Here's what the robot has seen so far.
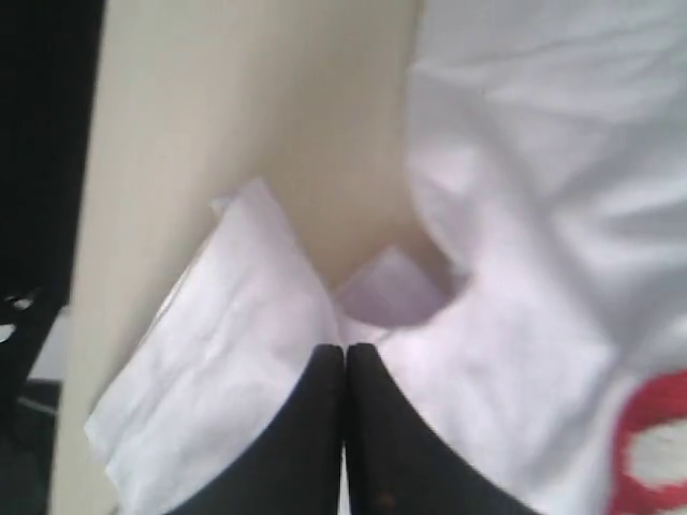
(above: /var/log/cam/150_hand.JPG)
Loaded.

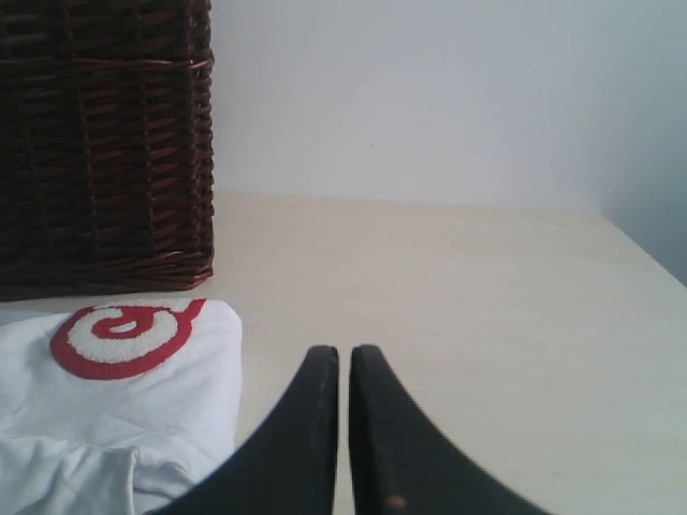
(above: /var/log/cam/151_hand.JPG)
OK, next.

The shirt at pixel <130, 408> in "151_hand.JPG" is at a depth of 0.330 m.
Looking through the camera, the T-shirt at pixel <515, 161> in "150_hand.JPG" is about 0.195 m away.
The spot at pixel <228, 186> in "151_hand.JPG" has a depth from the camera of 0.736 m.
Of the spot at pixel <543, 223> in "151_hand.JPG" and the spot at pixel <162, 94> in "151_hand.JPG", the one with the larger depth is the spot at pixel <543, 223> in "151_hand.JPG".
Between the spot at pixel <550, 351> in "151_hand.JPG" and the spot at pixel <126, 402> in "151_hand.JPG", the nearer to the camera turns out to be the spot at pixel <126, 402> in "151_hand.JPG".
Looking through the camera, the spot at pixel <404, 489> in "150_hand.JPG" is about 0.066 m away.
